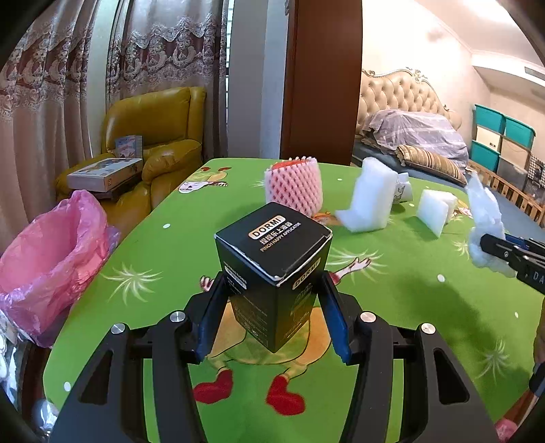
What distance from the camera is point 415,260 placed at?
0.216 meters

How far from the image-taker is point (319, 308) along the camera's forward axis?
0.549 feet

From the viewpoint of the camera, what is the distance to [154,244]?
0.227 meters

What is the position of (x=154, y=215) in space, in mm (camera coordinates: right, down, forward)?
(-184, -15, 284)

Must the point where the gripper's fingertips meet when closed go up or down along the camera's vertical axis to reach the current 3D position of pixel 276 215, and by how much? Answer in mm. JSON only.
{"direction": "up", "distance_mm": 39}

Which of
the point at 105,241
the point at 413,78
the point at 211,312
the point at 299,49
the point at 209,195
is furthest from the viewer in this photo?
the point at 413,78

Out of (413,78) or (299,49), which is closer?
(299,49)

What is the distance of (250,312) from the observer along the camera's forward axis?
0.105m

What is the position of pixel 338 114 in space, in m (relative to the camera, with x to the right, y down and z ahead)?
(0.228, -0.400, 0.662)

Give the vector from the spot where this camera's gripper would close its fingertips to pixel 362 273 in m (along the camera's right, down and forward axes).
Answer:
(0.092, 0.016, 0.071)

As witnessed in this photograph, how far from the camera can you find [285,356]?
0.130 metres

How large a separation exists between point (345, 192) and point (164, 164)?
784 millimetres

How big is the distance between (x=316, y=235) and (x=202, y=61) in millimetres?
1817

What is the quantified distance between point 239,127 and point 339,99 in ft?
3.144

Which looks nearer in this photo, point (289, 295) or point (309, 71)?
point (289, 295)

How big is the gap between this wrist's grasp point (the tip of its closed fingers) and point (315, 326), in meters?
0.060

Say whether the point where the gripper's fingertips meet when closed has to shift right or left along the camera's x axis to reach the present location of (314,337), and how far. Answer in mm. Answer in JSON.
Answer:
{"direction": "right", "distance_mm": 31}

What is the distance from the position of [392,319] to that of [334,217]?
17.0cm

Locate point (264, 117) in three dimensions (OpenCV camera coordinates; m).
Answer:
(-0.076, -0.777, 1.374)

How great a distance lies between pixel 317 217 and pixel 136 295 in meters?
0.246

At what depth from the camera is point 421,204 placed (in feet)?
0.960

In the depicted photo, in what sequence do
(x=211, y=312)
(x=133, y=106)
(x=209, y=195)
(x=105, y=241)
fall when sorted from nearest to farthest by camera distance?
(x=211, y=312) < (x=105, y=241) < (x=209, y=195) < (x=133, y=106)

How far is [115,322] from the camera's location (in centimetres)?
13.3

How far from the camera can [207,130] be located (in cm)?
150.2

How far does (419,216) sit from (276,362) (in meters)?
0.322

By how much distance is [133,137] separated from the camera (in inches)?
39.37

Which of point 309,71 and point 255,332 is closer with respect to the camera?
point 255,332
